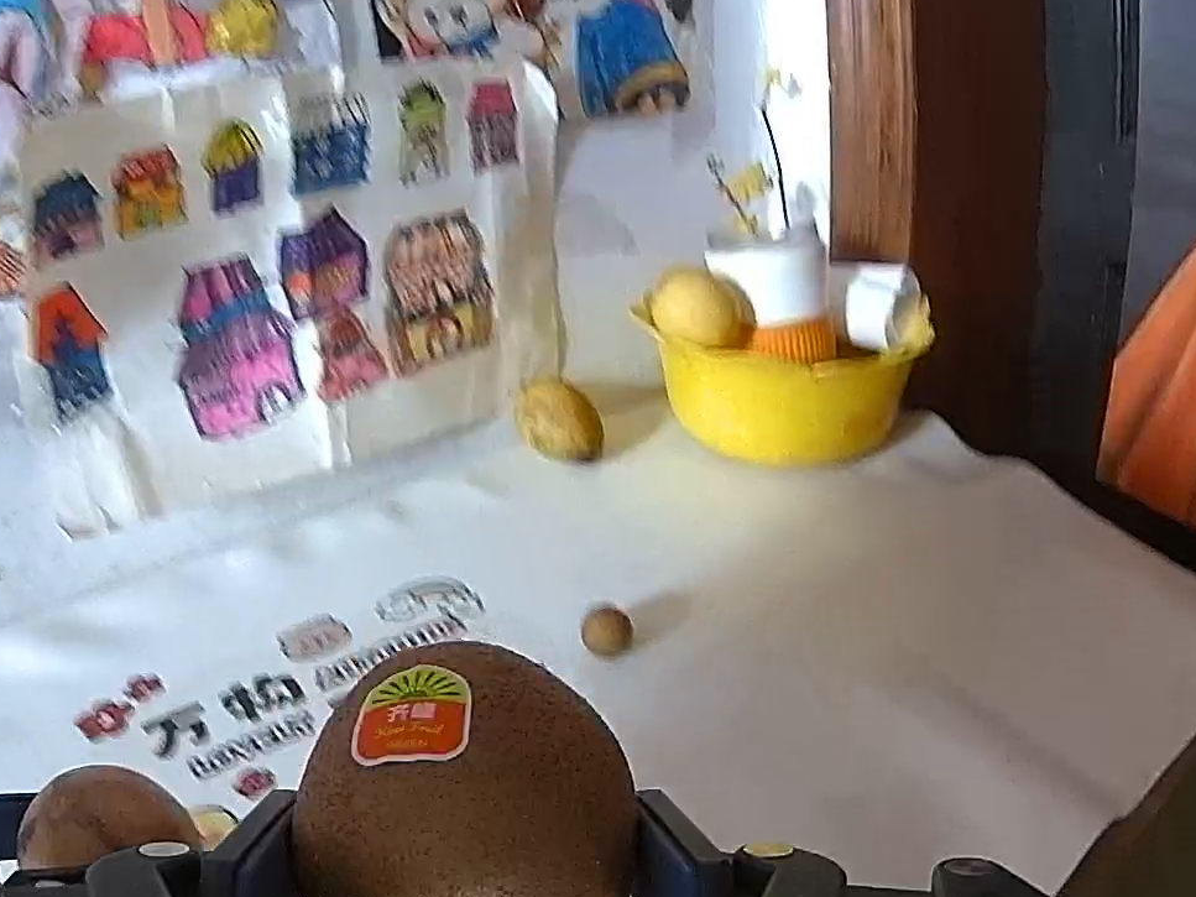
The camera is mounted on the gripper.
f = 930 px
> Suppose one were moved onto the camera's line of sight to the other, both keeping their distances. Which of the speckled yellow fruit at pixel (x=555, y=418) or the small brown fruit at pixel (x=466, y=798) would be blocked?
1: the speckled yellow fruit 2: the small brown fruit
1
> To focus on the speckled yellow fruit at pixel (x=555, y=418) instead of the small brown fruit at pixel (x=466, y=798), should a photographer set the lens farther or nearer?
1: farther 2: nearer
1
